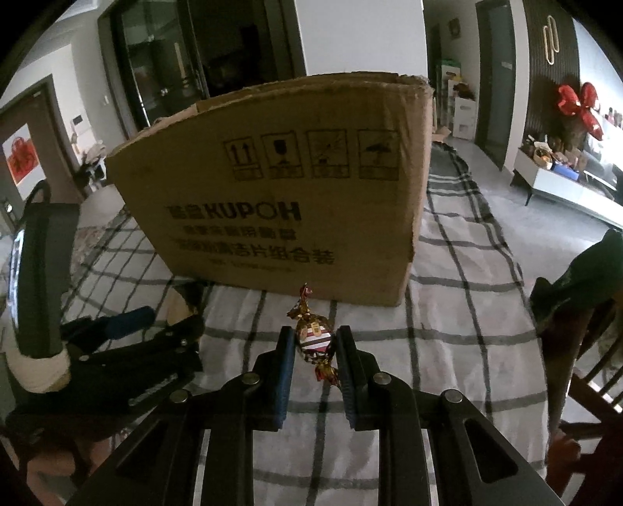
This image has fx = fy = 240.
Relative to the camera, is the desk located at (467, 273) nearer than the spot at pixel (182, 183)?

No

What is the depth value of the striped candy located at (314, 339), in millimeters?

112 mm

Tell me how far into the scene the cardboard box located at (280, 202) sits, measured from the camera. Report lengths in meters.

0.12 m

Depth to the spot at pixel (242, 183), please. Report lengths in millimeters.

116 mm

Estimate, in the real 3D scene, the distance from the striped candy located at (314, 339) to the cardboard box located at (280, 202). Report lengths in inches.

3 in

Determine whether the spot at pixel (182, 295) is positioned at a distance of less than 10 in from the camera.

Yes

